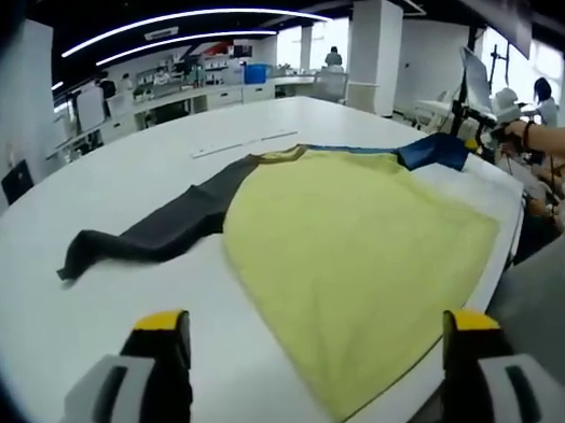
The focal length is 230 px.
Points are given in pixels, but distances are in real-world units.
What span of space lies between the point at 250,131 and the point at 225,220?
42.5 centimetres

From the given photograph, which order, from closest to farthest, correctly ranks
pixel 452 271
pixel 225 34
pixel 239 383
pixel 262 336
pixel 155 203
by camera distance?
1. pixel 239 383
2. pixel 262 336
3. pixel 452 271
4. pixel 155 203
5. pixel 225 34

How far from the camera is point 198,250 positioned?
10.24 inches

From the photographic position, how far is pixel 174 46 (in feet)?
14.437

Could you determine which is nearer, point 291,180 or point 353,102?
point 291,180

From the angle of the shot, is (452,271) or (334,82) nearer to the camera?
(452,271)

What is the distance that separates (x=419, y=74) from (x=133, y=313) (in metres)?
5.528

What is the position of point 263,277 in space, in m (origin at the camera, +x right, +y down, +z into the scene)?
(-0.020, 0.066, 0.222)

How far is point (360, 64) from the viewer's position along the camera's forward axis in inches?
144.01

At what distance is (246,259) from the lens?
241 mm

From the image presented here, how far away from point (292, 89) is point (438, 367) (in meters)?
3.548

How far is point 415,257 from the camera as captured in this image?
0.227 m

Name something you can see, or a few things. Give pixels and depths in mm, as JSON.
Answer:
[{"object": "white table", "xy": [121, 192], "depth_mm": 399}, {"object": "blue box", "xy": [255, 73], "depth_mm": 2400}, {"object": "thin white strip", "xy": [245, 143], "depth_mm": 554}]

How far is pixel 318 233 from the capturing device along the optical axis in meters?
0.271

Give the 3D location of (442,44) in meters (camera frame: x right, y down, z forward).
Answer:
(3.082, -3.527, 2.799)

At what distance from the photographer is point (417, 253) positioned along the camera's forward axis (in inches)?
9.12

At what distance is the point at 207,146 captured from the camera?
555mm

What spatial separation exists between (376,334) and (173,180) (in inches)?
16.82
